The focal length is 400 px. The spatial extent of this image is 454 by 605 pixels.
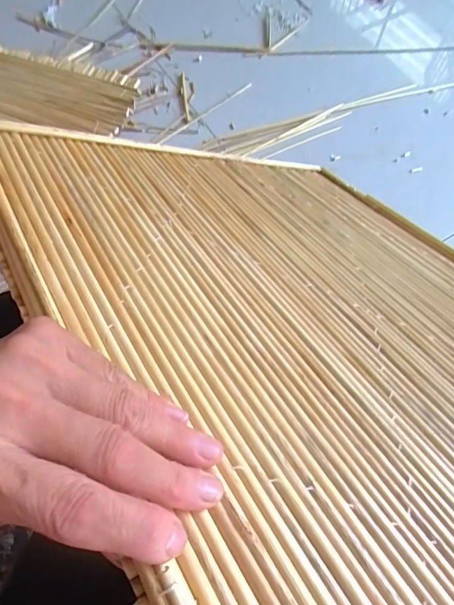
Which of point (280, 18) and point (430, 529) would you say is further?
point (280, 18)

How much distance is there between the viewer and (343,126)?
93.0 cm

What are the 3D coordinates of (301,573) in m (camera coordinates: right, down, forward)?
(0.032, 0.118, 0.172)

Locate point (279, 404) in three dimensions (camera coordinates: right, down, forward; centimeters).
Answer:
(3.0, 6.0, 23.6)

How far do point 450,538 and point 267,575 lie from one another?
10.4cm

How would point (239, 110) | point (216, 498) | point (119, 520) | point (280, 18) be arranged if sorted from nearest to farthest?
point (119, 520) → point (216, 498) → point (239, 110) → point (280, 18)

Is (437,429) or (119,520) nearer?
(119,520)

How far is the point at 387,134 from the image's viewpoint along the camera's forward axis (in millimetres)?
924

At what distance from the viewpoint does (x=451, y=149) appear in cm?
92.9

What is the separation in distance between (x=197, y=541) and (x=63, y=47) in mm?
1158

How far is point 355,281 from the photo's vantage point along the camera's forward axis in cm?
36.5

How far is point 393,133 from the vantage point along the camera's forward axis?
924mm

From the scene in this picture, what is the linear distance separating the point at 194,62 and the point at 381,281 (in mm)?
845

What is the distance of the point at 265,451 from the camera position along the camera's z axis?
0.209m

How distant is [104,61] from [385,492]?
1071 millimetres

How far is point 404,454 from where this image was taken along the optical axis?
23.5 cm

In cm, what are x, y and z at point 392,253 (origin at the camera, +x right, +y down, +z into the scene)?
(17.4, -5.1, 43.3)

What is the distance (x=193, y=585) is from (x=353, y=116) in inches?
39.03

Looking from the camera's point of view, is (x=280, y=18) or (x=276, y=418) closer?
(x=276, y=418)

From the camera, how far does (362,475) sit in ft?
0.712

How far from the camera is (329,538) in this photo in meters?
0.186

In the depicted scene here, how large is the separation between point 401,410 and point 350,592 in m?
0.121

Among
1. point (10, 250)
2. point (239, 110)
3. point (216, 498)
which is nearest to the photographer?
point (216, 498)
